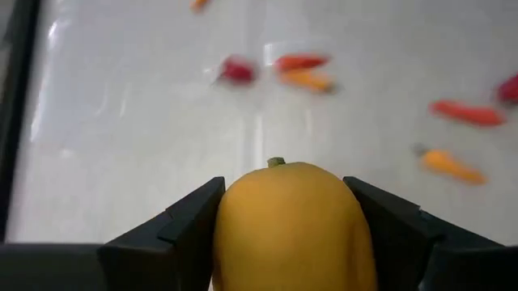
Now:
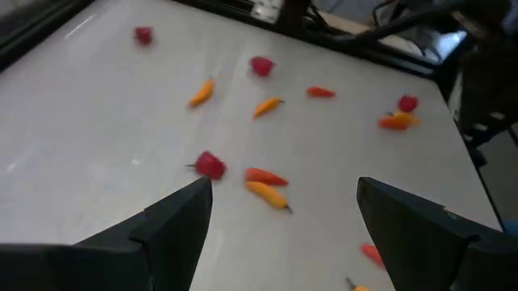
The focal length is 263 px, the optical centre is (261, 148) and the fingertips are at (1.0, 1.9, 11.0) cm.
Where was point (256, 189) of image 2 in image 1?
[296, 77]
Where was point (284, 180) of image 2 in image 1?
[326, 56]
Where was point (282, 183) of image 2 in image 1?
[325, 60]
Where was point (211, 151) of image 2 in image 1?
[236, 53]
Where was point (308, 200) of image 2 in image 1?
[359, 71]
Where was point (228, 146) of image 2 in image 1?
[253, 38]
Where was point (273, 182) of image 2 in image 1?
[314, 62]
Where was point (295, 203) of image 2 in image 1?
[343, 79]
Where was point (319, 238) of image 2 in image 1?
[377, 111]
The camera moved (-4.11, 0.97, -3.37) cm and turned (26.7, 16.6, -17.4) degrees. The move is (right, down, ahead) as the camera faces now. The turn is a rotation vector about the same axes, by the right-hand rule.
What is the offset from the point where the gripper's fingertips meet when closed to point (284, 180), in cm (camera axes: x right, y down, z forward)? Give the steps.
In image 1: (326, 56)
Lens distortion: small
Without the rotation = (326, 56) rotated by (-26.7, -16.6, 17.4) degrees = (252, 193)
Disparity in x = 252 − 284 = -32 px
Pixels from centre = 252 − 261 = -9 px
Depth = (focal length × move right − pixels from centre × move ahead) / disparity = (263 × (-4.11) − (-9) × (-3.37)) / (-32) = (-1080.93 − 30.33) / (-32) = -1111.26 / (-32) = 34.7 cm
Right of the camera = (x − centre x) × depth / focal length = (284 − 261) × 34.7 / 263 = 3.0 cm
Down from the camera = (y − centre y) × depth / focal length = (180 − 148) × 34.7 / 263 = 4.2 cm
Offset = (right, down, depth) − fingertips = (3.0, 4.2, 34.7) − (1.0, 1.9, 11.0) = (2.0, 2.3, 23.7) cm
Between the fingers? no
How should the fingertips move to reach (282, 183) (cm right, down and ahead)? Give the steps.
In image 1: (325, 60)
Lens distortion: small
Without the rotation = (325, 60) rotated by (-26.7, -16.6, 17.4) degrees = (250, 196)
Disparity in x = 250 − 282 = -32 px
Pixels from centre = 250 − 261 = -11 px
Depth = (focal length × move right − pixels from centre × move ahead) / disparity = (263 × (-4.11) − (-11) × (-3.37)) / (-32) = (-1080.93 − 37.07) / (-32) = -1118 / (-32) = 34.9 cm
Right of the camera = (x − centre x) × depth / focal length = (282 − 261) × 34.9 / 263 = 2.8 cm
Down from the camera = (y − centre y) × depth / focal length = (183 − 148) × 34.9 / 263 = 4.6 cm
Offset = (right, down, depth) − fingertips = (2.8, 4.6, 34.9) − (1.0, 1.9, 11.0) = (1.8, 2.7, 23.9) cm
Between the fingers? no
